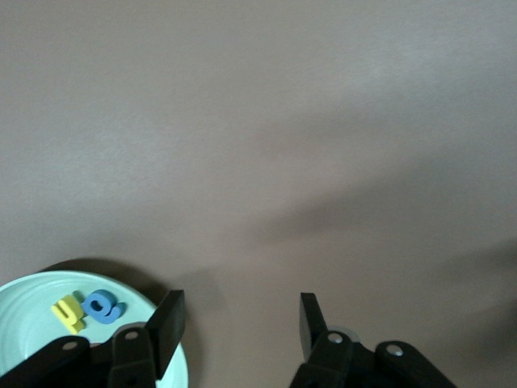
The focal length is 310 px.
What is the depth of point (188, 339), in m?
0.30
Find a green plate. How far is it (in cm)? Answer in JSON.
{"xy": [29, 325], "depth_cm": 28.8}
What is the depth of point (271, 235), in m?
0.28
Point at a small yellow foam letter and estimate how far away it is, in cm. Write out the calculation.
Position in the image: (67, 309)
Edge pixels: (61, 322), (80, 305)
Size in pixels = sqrt((80 - 61)^2 + (322 - 305)^2) = 25 px
Physical size ≈ 2.2 cm
Depth = focal length * physical size / size in pixels = 310 * 2.2 / 25 = 27.3 cm
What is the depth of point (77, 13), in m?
0.24
